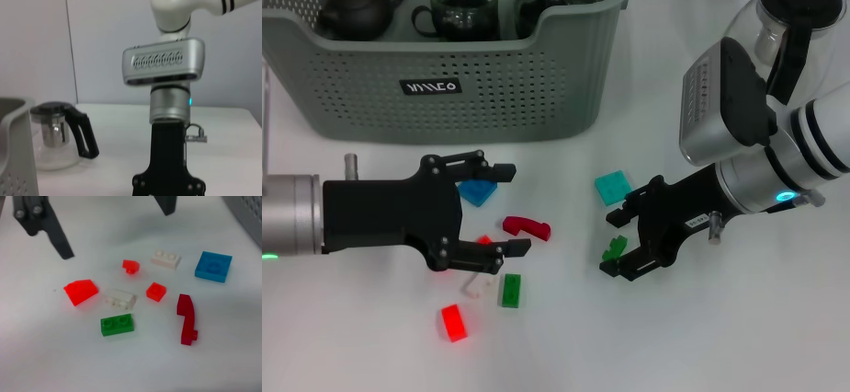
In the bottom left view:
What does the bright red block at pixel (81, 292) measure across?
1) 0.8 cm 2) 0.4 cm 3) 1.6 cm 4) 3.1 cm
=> 4)
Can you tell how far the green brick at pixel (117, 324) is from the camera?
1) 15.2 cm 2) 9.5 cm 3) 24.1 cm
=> 3)
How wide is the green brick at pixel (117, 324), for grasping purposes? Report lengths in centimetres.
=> 1.8 cm.
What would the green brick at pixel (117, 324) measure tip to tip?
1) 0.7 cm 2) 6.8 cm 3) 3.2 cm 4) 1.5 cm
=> 3)
